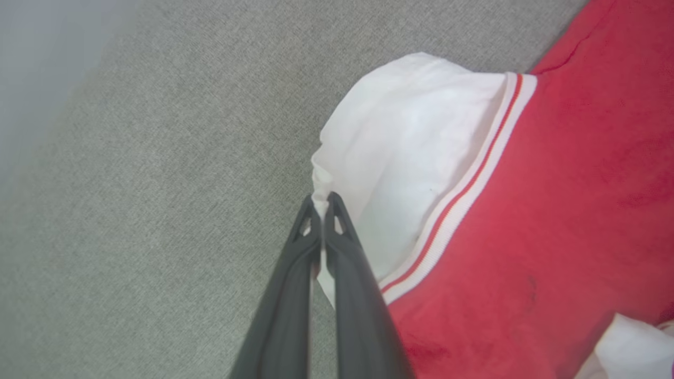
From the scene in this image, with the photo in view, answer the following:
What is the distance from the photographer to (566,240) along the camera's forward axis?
14.1 centimetres

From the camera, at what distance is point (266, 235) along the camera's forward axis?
0.504 ft

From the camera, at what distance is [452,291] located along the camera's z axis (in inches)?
5.64

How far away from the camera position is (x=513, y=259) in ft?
0.468

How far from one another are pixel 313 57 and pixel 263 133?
0.054 meters

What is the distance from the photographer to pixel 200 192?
0.158m

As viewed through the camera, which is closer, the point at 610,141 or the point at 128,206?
the point at 610,141

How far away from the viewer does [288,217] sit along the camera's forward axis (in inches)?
6.00

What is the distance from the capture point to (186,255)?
6.21 inches

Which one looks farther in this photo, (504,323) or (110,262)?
(110,262)

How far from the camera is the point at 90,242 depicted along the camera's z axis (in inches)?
6.53

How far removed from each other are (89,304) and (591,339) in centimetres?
31.8

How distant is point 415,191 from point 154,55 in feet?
0.626

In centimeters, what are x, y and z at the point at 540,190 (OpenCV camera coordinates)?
(11.6, 0.5, 14.4)

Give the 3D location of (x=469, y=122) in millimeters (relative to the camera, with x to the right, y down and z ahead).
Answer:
(77, -34, 147)

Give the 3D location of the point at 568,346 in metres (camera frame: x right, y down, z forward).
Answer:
(0.134, 0.096, 0.140)

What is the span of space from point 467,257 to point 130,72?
245mm

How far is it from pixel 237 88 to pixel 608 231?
234 mm

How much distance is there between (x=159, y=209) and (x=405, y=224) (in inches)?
6.01

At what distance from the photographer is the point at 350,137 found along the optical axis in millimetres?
147
